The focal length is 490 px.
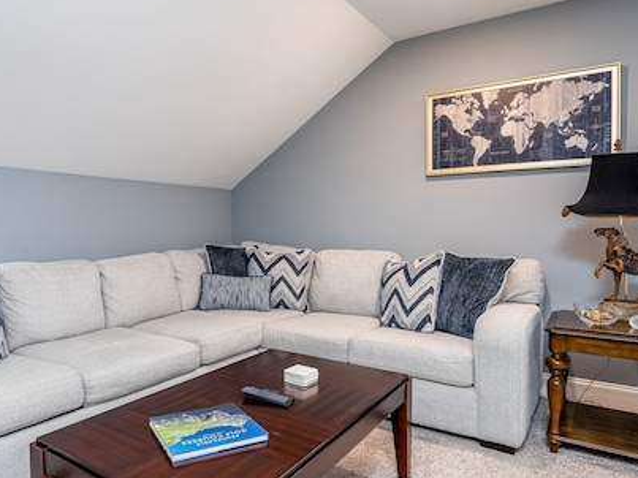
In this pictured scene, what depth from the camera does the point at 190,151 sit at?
11.1 ft

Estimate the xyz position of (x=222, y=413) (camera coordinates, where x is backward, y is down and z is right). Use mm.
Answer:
(-1475, 541, -303)

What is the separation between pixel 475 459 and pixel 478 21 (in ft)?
8.48

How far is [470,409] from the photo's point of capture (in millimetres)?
2401

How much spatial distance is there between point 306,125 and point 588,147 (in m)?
1.87

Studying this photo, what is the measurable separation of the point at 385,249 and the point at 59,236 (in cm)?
222

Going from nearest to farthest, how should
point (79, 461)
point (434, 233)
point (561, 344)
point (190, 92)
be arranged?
point (79, 461) < point (561, 344) < point (190, 92) < point (434, 233)

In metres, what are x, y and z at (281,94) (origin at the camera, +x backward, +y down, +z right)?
(-3.37, -1.01, -0.28)

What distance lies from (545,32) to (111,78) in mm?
2536

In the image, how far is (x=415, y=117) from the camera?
3.49m

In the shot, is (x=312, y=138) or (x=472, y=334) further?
(x=312, y=138)

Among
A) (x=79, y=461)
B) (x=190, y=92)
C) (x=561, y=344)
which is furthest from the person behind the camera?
(x=190, y=92)

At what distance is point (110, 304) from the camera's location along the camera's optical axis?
2635mm

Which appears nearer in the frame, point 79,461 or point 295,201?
point 79,461

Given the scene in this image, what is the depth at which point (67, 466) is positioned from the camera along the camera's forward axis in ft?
3.88

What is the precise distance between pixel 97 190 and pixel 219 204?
1267mm

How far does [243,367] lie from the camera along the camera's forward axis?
203 centimetres

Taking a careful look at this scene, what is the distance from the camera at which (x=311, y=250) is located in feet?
11.8

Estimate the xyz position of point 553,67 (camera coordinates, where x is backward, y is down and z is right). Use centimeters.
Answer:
(-310, -101, 135)

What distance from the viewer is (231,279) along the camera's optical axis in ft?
10.8

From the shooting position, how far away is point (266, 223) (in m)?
4.10

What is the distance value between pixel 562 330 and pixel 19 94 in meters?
2.75

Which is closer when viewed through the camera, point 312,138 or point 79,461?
point 79,461
